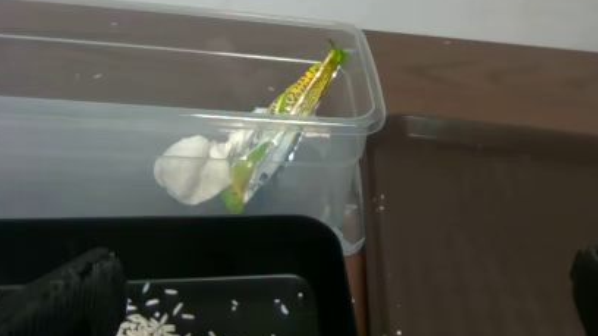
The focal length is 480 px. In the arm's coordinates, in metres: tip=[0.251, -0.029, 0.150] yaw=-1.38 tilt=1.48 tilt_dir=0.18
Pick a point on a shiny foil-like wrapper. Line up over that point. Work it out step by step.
Shiny foil-like wrapper: at (292, 103)
Going straight down, the gripper lands: below the picture
Gap right in the picture ~ -0.022 m
Gap up in the picture ~ 0.220 m
Picture right, in the arm's axes = (cos(yaw), sin(yaw)) = (cos(-1.38), sin(-1.38)) = (0.190, -0.982)
Picture up, in the arm's axes = (-sin(yaw), cos(yaw)) = (0.982, 0.190)
Move = gap right * picture right + gap up * picture up = -0.022 * (0.190, -0.982) + 0.220 * (0.982, 0.190) = (0.212, 0.063) m
New position = tip + move = (0.251, -0.029) + (0.212, 0.063) = (0.463, 0.034) m
Distance to move = sqrt(0.212**2 + 0.063**2) = 0.221 m
Lined up before the move (within 0.02 m)? 0.221 >= 0.02, so no
